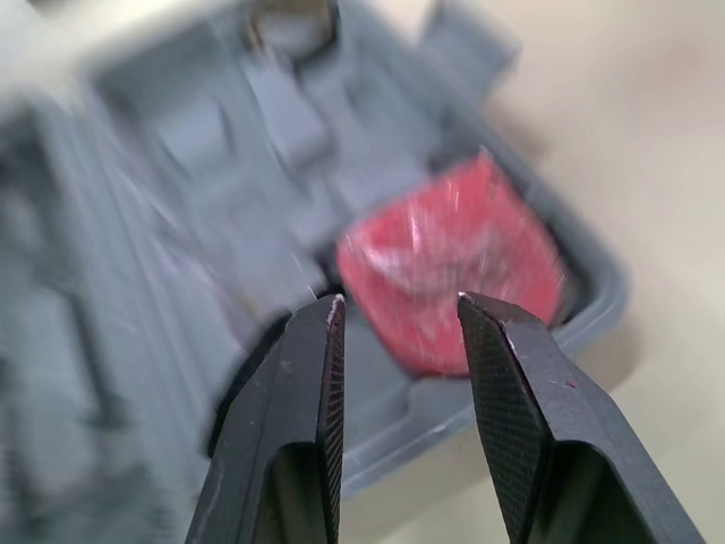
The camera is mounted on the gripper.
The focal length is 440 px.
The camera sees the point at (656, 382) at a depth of 11.8 cm.
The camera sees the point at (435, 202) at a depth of 13.7 cm.
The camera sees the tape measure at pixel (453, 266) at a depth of 12.7 cm.
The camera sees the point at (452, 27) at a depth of 15.5 cm.
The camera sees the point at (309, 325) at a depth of 7.9 cm.
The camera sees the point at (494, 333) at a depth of 7.6 cm.
